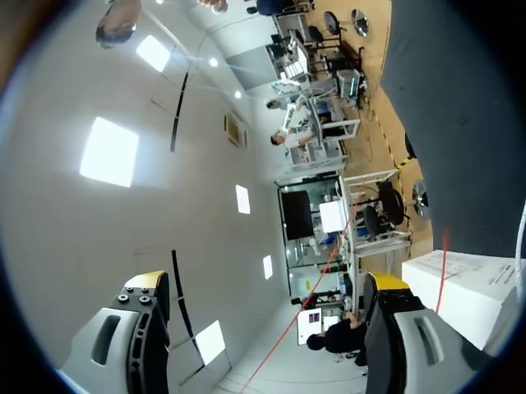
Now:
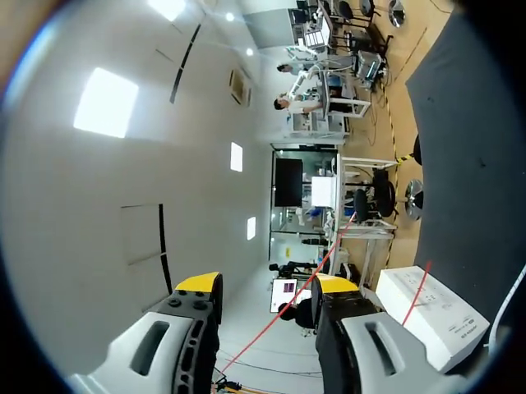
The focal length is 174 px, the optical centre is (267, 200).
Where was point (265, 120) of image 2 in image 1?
[265, 159]
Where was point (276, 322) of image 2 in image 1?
[306, 355]
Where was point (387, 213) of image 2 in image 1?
[399, 220]
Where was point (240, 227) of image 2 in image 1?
[256, 267]
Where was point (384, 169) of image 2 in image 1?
[387, 180]
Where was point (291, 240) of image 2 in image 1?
[310, 273]
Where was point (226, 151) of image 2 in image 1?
[232, 194]
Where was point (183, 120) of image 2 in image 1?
[186, 167]
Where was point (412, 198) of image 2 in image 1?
[420, 198]
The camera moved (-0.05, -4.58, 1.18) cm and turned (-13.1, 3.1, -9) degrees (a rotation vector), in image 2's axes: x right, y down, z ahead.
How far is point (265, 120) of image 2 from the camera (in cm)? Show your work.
In image 1: (265, 159)
Lens distortion: too large to triangulate
Depth by eye ≈ 470.0 cm
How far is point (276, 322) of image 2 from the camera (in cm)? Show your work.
In image 1: (306, 355)
Lens distortion: too large to triangulate
Depth by eye ≈ 283.5 cm
